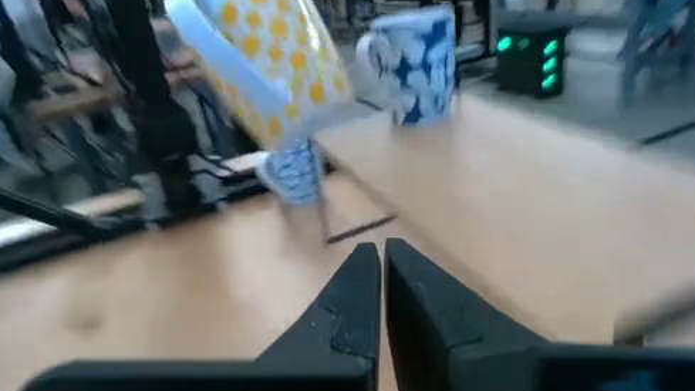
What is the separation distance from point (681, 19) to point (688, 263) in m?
3.932

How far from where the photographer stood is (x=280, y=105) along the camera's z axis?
265mm

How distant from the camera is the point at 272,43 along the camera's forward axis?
0.266 metres

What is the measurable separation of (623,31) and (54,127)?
11.650 ft

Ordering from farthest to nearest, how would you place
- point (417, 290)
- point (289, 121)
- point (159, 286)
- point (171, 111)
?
1. point (171, 111)
2. point (159, 286)
3. point (289, 121)
4. point (417, 290)

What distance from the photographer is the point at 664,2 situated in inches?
124.27

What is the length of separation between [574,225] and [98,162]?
212.8 centimetres

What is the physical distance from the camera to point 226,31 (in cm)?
25.8

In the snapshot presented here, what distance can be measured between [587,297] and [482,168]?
0.557ft

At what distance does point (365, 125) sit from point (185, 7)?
0.298 metres

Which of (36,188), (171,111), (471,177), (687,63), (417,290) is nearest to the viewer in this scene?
(417,290)

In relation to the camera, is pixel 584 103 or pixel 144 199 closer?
pixel 144 199

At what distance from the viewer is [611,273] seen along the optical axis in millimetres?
254

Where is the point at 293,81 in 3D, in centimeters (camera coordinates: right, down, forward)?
(-3.2, -6.6, 26.7)

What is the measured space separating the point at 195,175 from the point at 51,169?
2.961 m

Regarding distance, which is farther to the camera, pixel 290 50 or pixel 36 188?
pixel 36 188

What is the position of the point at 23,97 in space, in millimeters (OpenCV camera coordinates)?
(-1516, -459, 2068)

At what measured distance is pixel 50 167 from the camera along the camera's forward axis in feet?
10.073

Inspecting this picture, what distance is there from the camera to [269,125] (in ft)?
0.890

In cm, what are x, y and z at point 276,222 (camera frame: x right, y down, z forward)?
(-10.4, 3.9, 66.5)

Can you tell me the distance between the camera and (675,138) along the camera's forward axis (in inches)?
97.21

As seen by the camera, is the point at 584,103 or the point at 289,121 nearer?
the point at 289,121

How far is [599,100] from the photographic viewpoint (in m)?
3.160
